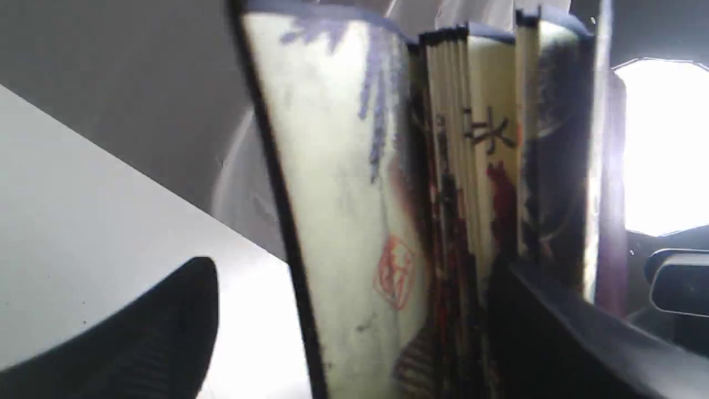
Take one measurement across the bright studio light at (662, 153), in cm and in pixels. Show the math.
Actual span ≈ 77.6 cm
Edge pixels: (662, 60), (662, 234)
Span in pixels = 234 - 60 = 174 px
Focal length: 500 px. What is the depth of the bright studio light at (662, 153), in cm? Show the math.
Depth = focal length · actual span / span in pixels = 500 · 77.6 / 174 = 223.0 cm
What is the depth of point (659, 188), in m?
2.187
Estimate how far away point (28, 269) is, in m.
0.226
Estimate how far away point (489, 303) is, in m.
0.120
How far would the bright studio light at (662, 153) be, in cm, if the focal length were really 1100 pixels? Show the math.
Depth = focal length · actual span / span in pixels = 1100 · 77.6 / 174 = 490.6 cm
